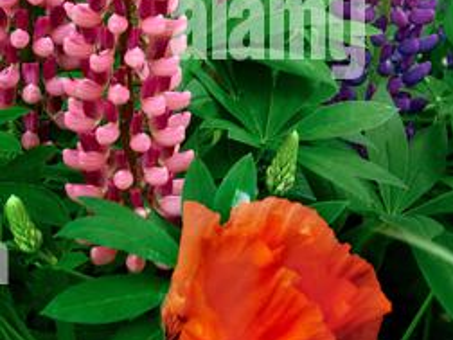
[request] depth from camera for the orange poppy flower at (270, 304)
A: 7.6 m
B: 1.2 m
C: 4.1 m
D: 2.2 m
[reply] B
